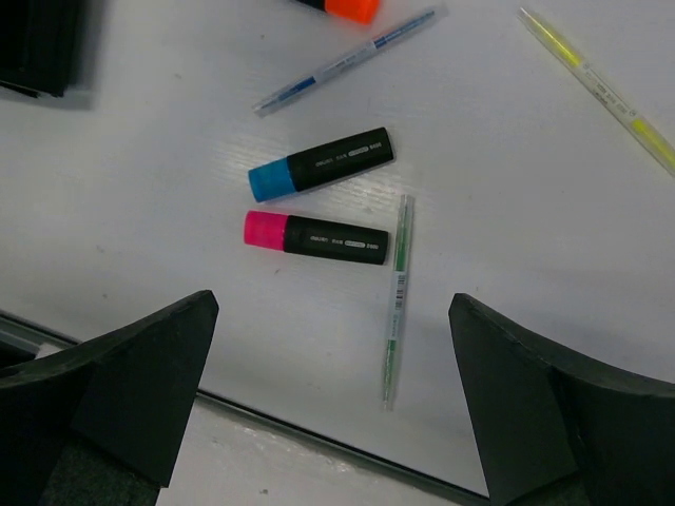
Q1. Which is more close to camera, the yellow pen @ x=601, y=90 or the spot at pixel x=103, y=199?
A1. The yellow pen @ x=601, y=90, I think.

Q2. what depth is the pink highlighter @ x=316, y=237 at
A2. It's about 29 centimeters away.

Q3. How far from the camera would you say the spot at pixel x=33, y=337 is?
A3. It's roughly 37 centimeters from the lens.

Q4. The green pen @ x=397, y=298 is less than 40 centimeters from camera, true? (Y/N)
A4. Y

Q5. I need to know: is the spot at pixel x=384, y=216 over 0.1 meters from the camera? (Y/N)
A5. Y

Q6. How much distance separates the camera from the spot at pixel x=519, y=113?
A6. Looks like 27 centimeters.

